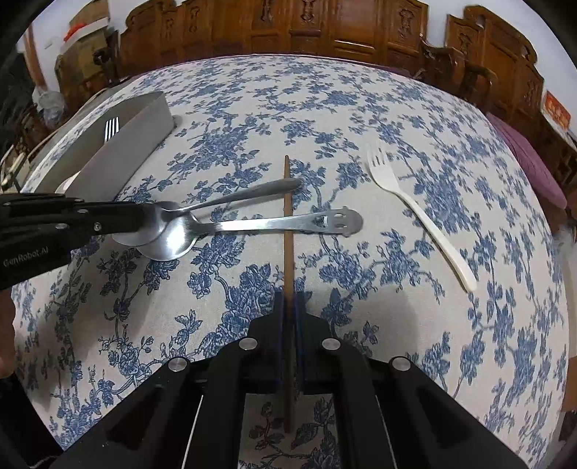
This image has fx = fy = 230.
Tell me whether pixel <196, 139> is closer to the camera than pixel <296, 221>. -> nope
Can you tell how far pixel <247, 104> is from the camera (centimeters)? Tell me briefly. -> Roughly 27.4 cm.
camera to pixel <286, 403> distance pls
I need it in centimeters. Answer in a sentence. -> I'd estimate 9.6 cm.
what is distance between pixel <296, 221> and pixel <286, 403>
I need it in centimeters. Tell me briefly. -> Around 11.4 cm.
